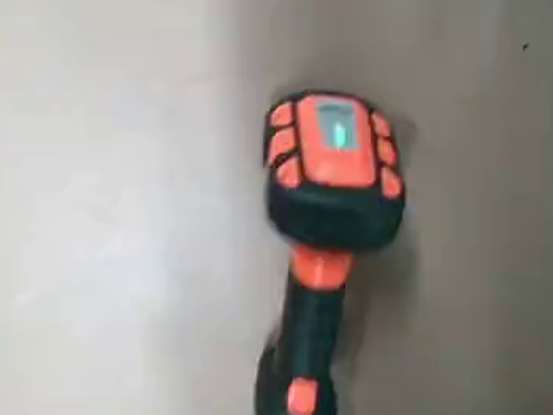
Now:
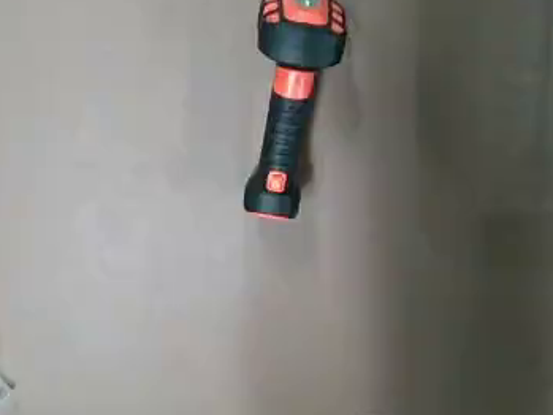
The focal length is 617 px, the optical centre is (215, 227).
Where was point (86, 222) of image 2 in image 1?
[38, 412]
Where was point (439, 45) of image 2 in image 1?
[532, 160]
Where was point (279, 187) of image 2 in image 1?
[306, 410]
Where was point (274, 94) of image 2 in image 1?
[295, 278]
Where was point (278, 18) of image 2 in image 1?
[296, 175]
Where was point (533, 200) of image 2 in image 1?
out of view
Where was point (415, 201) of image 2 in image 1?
[495, 370]
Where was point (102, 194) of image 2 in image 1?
[56, 376]
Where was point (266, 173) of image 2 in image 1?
[288, 384]
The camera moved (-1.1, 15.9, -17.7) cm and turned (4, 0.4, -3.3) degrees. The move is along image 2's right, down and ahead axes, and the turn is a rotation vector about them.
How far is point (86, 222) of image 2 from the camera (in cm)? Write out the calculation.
Same point in image 1: (38, 412)
Lens distortion: small
With the camera's turn undone = (38, 412) rotated by (-4, -0.4, 3.3) degrees = (17, 449)
Disparity in y = 449 - 222 = 227 px
Pixels from centre = 449 - 227 = 222 px
Depth = (focal length * move down - pixels from centre * move ahead) / disparity = (617 * 15.9 - 222 * (-17.7)) / 227 = (9810.3 - (-3929.4)) / 227 = 13739.7 / 227 = 60.5 cm
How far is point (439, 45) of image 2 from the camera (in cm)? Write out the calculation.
Same point in image 1: (532, 160)
Lens distortion: small
With the camera's turn undone = (532, 160) rotated by (-4, -0.4, 3.3) degrees = (527, 222)
Disparity in y = 222 - 45 = 177 px
Pixels from centre = 222 - 227 = -5 px
Depth = (focal length * move down - pixels from centre * move ahead) / disparity = (617 * 15.9 - (-5) * (-17.7)) / 177 = (9810.3 - 88.5) / 177 = 9721.8 / 177 = 54.9 cm
